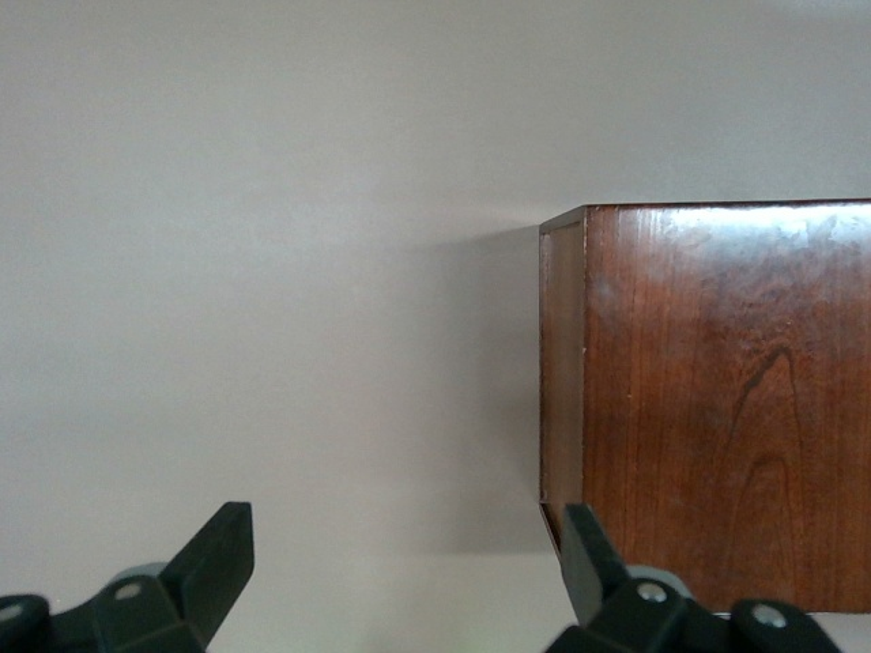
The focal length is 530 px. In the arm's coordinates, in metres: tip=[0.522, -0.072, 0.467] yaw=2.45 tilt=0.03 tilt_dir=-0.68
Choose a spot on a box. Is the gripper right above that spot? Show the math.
Box: pixel (720, 395)
Spot straight below the gripper: (442, 349)
Error right in the image ≈ 0.229 m
Error up in the image ≈ -0.014 m
Image right, in the arm's axes = (cos(yaw), sin(yaw)) = (cos(2.45), sin(2.45)) = (-0.770, 0.638)
Image up, in the arm's axes = (-sin(yaw), cos(yaw)) = (-0.638, -0.770)
Move = error right · image right + error up · image up = 0.229 · (-0.770, 0.638) + (-0.014) · (-0.638, -0.770) = (-0.167, 0.157) m
New position = tip + move = (0.522, -0.072) + (-0.167, 0.157) = (0.355, 0.085) m
Length of the move = √((-0.167)² + 0.157²) = 0.229 m
Lined up (within 0.02 m)? 0.229 ≥ 0.02, so no
